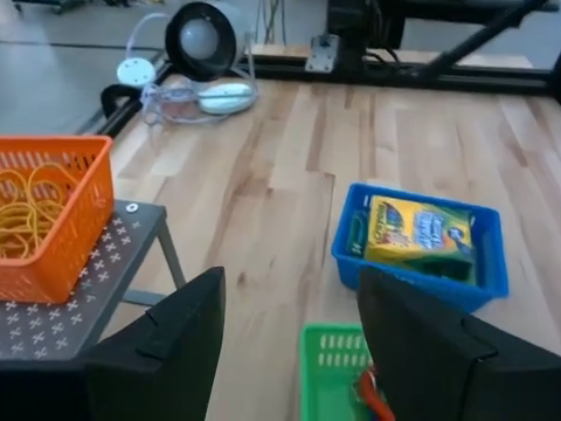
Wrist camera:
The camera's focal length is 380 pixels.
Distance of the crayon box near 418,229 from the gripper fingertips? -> 30.9 cm.
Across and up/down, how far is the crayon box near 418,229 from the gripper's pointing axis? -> Right by 15.0 cm, down by 8.9 cm.
